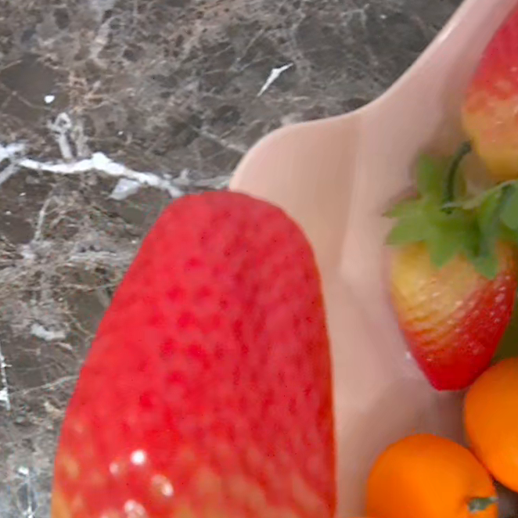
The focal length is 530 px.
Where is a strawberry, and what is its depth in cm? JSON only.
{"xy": [196, 423], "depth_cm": 6.2}
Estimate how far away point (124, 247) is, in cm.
22.9
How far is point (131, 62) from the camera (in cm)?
23.8
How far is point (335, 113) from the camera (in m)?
0.22
